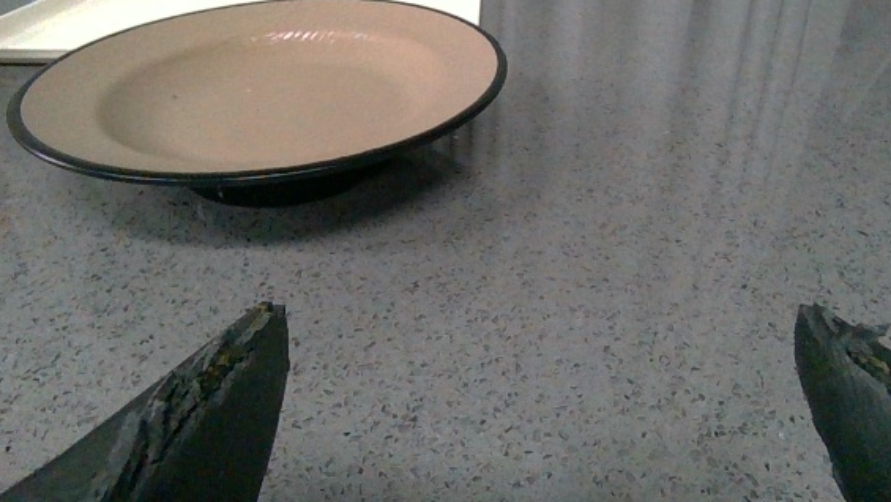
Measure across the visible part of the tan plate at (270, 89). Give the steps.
Real size ≈ 20.8 cm
Edges: (14, 137), (505, 71)
Size in the image = √((505 - 14)² + (137 - 71)²) = 495 px
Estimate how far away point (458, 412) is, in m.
0.181
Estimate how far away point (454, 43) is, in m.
0.350
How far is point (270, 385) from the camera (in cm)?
9.4
